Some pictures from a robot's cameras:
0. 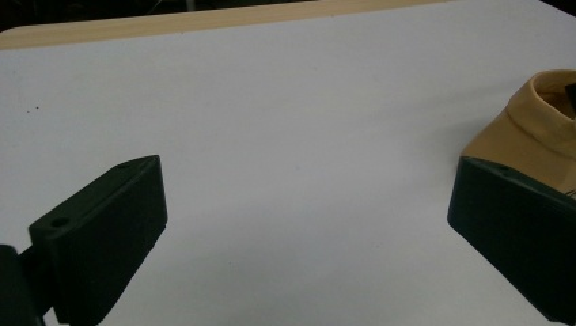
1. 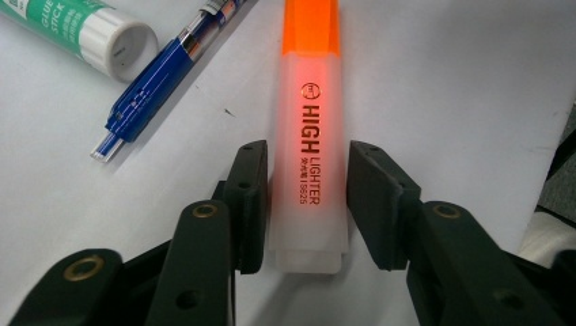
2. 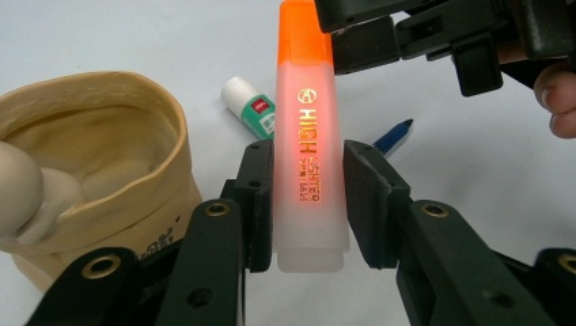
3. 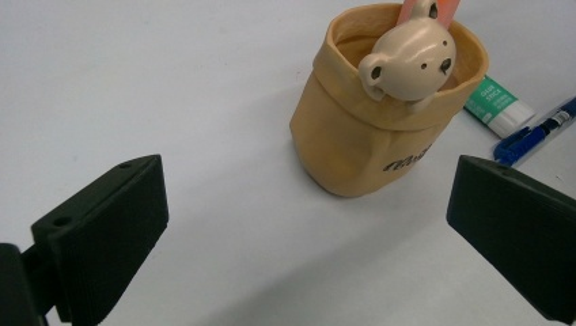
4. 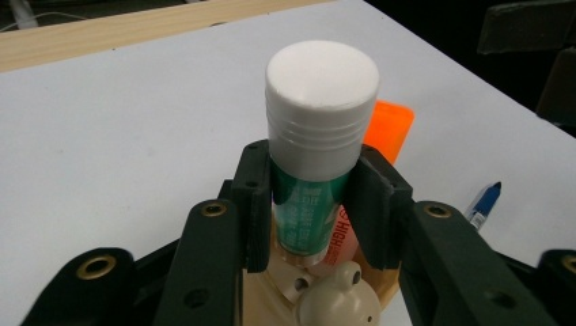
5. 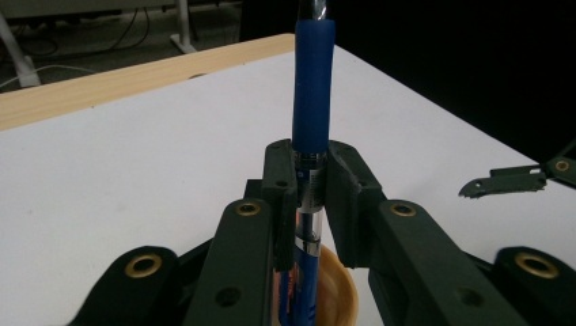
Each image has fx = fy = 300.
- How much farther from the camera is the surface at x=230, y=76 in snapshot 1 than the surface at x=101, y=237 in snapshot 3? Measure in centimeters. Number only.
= 6.4
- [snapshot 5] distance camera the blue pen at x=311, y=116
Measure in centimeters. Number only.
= 9.8
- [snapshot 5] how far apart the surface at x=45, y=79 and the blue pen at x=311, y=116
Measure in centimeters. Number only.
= 156.5
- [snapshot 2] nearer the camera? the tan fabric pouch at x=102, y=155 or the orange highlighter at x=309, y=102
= orange highlighter
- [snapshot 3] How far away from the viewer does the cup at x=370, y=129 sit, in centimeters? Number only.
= 12.7
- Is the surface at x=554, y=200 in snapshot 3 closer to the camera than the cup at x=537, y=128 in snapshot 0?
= yes
